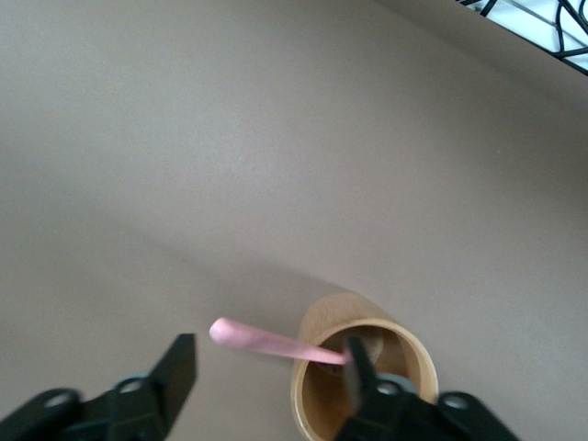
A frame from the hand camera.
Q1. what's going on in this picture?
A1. a black robotic gripper is reaching toward a light wooden cup with a pink-handled utensil sticking out of it, on a plain greyish-beige surface.

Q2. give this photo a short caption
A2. pink utensil in a wooden cup

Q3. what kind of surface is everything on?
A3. it's a plain, smooth greyish-beige surface.

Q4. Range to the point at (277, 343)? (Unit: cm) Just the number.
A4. 15.6

